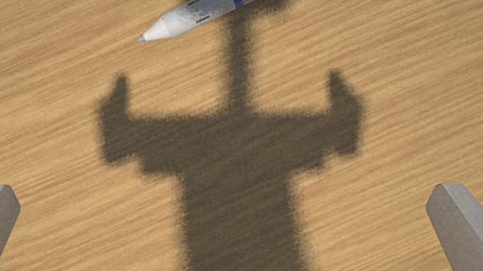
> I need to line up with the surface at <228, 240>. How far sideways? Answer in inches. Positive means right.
+0.2
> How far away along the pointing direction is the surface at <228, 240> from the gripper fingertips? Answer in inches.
4.0
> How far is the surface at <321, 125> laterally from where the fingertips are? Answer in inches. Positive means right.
+2.7
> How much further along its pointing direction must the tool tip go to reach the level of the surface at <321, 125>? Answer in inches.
5.8
